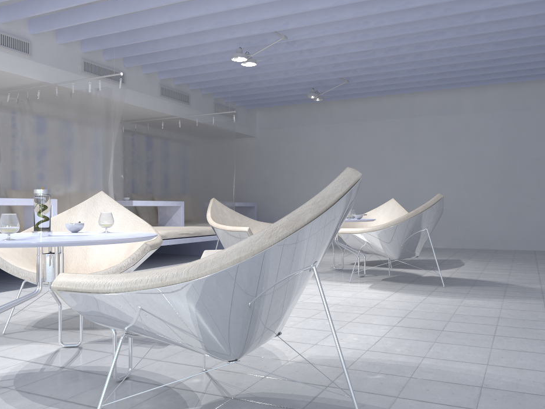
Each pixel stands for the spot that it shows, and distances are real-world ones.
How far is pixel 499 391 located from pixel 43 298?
123 inches

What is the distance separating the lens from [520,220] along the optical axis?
784 cm

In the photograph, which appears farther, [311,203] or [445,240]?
[445,240]

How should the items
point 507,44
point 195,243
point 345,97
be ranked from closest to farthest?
1. point 507,44
2. point 195,243
3. point 345,97

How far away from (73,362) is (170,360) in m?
0.40

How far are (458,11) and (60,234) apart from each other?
4.20 meters

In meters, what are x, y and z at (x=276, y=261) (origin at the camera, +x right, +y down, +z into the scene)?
(0.01, 0.15, 1.34)

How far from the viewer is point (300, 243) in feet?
4.52

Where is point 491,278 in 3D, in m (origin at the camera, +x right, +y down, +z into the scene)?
(1.97, 0.67, 4.66)

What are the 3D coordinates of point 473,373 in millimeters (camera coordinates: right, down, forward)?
(779, 651, 2006)

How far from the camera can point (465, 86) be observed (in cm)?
777

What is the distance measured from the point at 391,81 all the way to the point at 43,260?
6.43 meters

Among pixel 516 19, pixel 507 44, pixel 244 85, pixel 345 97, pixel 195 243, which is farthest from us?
pixel 345 97

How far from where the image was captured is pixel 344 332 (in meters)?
2.67

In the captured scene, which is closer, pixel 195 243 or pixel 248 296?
pixel 248 296

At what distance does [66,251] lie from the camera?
3107 millimetres

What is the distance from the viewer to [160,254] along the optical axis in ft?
24.3

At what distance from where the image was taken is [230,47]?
5.91m

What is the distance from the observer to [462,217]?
323 inches

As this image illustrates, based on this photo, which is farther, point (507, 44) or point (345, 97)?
point (345, 97)

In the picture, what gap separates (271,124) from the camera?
969 centimetres

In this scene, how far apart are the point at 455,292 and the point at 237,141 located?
22.0 ft

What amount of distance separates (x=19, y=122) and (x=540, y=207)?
23.4 ft
